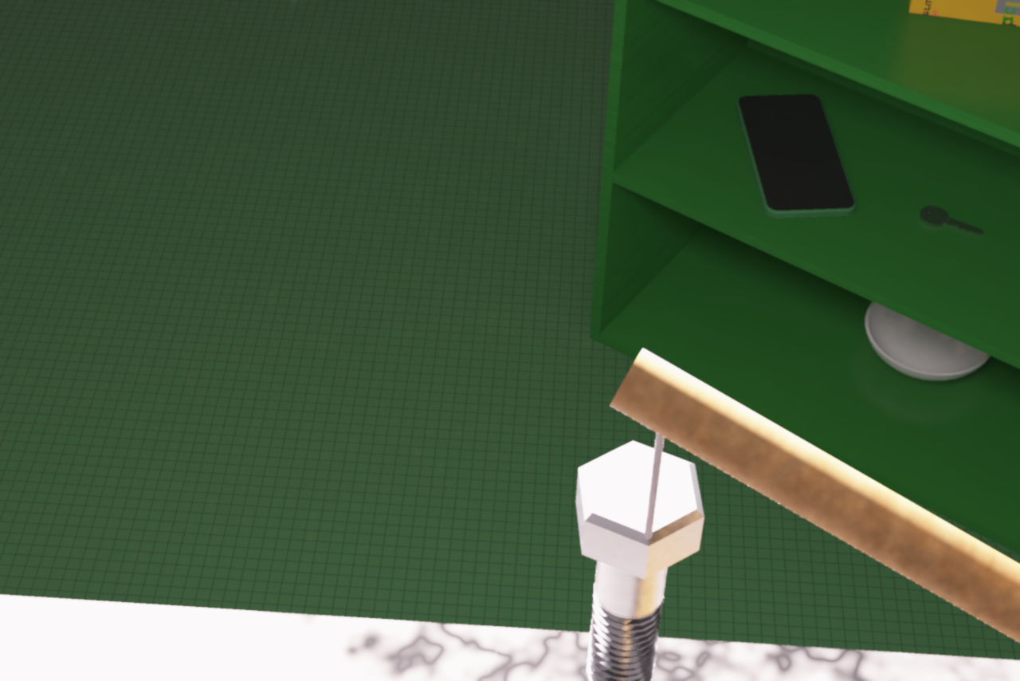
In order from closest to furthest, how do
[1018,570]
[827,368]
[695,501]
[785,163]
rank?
1. [1018,570]
2. [695,501]
3. [785,163]
4. [827,368]

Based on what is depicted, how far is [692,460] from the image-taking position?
1463 millimetres

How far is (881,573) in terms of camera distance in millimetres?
1382

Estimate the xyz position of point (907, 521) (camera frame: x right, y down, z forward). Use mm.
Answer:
(72, 33, 312)

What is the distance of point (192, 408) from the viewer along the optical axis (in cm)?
149.3

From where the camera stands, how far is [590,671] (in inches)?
15.88

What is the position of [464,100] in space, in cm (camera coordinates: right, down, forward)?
(-4.8, -25.3, 181.4)

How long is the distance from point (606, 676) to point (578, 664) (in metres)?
0.185

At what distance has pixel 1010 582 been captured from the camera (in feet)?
1.018

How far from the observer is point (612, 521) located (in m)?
0.354

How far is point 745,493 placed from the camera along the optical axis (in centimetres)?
143.9

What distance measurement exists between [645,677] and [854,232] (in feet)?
3.336

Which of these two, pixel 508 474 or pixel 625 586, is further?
pixel 508 474

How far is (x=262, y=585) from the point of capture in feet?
4.464

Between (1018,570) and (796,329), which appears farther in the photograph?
(796,329)

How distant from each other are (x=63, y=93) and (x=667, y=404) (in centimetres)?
159.4
